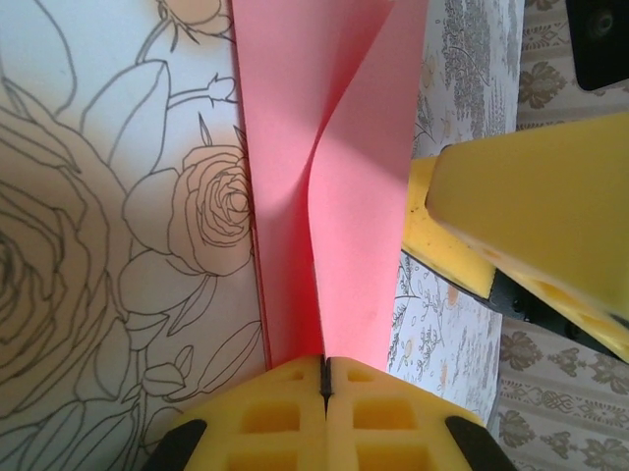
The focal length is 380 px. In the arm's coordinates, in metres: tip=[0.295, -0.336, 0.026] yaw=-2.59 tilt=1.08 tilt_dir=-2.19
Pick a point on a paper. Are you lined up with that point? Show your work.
Paper: pixel (330, 78)
Where the gripper would land, going straight down: (289, 366)
Gap right in the image ≈ 0.010 m
Gap up in the image ≈ 0.074 m
Image right, in the arm's axes = (cos(yaw), sin(yaw)) = (cos(-2.59), sin(-2.59)) = (-0.852, -0.524)
Image up, in the arm's axes = (-sin(yaw), cos(yaw)) = (0.524, -0.852)
Move = gap right × image right + gap up × image up = 0.010 × (-0.852, -0.524) + 0.074 × (0.524, -0.852) = (0.030, -0.068) m
New position = tip + move = (0.295, -0.336) + (0.030, -0.068) = (0.325, -0.404) m
Distance to move = √(0.030² + (-0.068)²) = 0.074 m
Lined up (within 0.02 m)? 0.074 ≥ 0.02, so no
